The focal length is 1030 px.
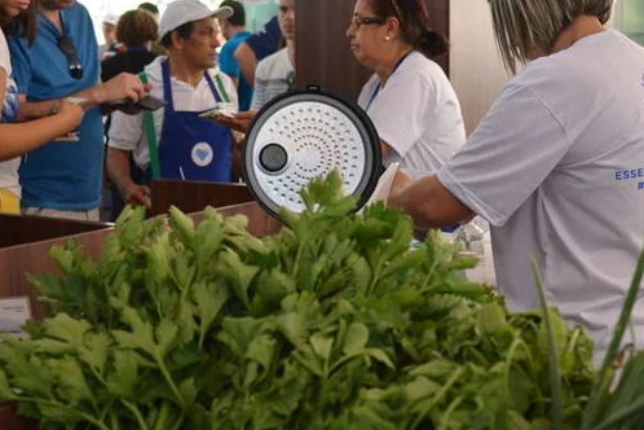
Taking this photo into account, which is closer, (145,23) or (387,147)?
(387,147)

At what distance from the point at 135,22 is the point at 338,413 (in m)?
5.15

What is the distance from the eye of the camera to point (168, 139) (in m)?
3.61

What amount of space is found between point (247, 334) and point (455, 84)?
2.88 m

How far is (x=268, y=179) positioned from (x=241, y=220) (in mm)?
494

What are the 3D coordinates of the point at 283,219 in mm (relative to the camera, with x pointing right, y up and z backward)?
(-35, -4, -940)

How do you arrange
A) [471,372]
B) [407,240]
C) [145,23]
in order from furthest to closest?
[145,23] → [407,240] → [471,372]

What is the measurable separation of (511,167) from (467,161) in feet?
0.24

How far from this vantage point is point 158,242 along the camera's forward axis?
90 centimetres

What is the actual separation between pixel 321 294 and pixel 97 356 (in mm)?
192

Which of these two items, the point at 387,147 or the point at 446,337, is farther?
the point at 387,147

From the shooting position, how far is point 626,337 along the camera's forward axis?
1.58 meters

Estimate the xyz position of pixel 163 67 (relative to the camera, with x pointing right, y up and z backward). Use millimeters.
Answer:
(-576, 534, -3707)

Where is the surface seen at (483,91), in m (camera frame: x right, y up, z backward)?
(0.59, 0.45, -3.79)

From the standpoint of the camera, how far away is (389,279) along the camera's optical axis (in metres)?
0.89

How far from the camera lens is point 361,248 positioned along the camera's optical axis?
905 mm

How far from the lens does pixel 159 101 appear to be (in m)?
2.86

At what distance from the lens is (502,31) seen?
1.86 m

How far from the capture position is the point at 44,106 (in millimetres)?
2638

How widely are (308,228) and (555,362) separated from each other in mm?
237

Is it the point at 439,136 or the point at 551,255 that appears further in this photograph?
the point at 439,136

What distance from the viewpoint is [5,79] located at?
2.31 meters

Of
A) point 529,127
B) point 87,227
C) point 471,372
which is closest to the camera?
point 471,372
